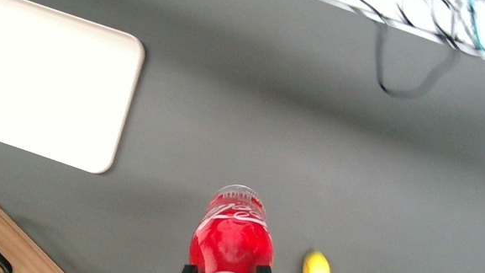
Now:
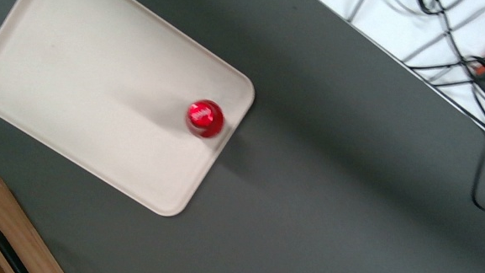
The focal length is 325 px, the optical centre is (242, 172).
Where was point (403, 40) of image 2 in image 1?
out of view
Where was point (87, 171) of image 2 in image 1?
[29, 151]
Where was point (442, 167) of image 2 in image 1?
[339, 63]
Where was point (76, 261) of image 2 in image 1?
[40, 229]
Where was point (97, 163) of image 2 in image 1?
[33, 142]
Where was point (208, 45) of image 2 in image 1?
[94, 19]
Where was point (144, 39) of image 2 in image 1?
[42, 30]
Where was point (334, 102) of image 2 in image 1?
[217, 33]
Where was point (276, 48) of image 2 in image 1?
[152, 3]
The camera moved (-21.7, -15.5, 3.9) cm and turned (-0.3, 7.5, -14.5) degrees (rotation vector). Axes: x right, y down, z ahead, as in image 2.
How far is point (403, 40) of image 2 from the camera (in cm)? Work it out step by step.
Same point in image 1: out of view, so can't triangulate
Depth ~ 55.6 cm
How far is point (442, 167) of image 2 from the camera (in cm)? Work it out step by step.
Same point in image 1: (339, 63)
Lens distortion: small
Without the rotation = (339, 63) rotated by (0.3, -7.5, 14.5) degrees = (318, 87)
Shift in x = 318 - 442 = -124 px
Pixels from centre = 318 - 242 = 76 px
Depth = (focal length * move right - pixels from centre * move ahead) / shift = (325 * (-21.7) - 76 * 3.9) / (-124) = (-7052.5 - 296.4) / (-124) = -7348.9 / (-124) = 59.3 cm
